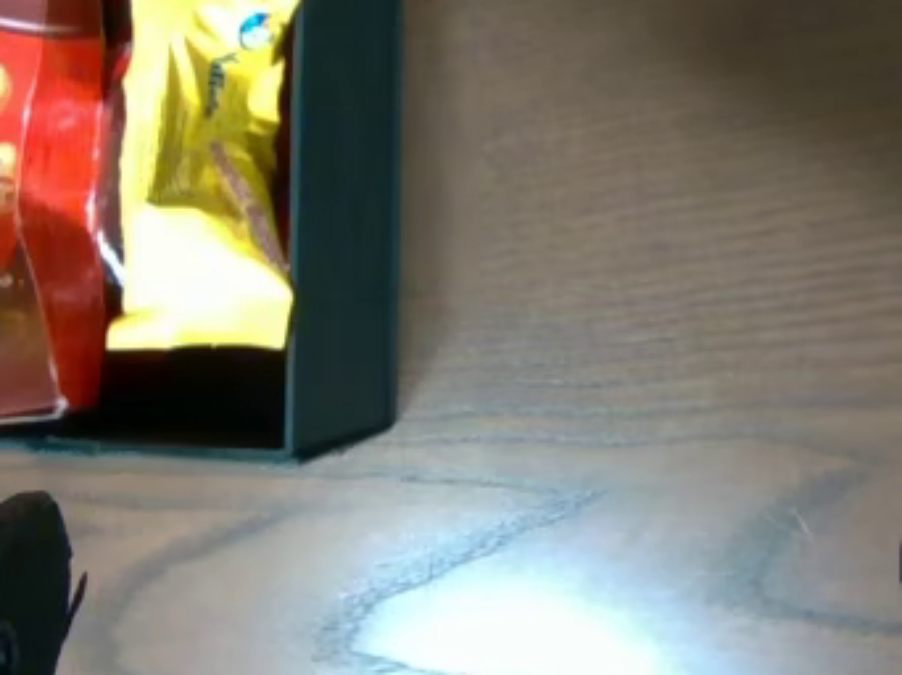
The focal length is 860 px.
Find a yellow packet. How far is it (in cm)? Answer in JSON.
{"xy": [212, 1], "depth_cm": 22.8}
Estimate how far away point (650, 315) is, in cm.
28.3
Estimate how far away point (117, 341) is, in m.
0.24
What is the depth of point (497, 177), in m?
0.30
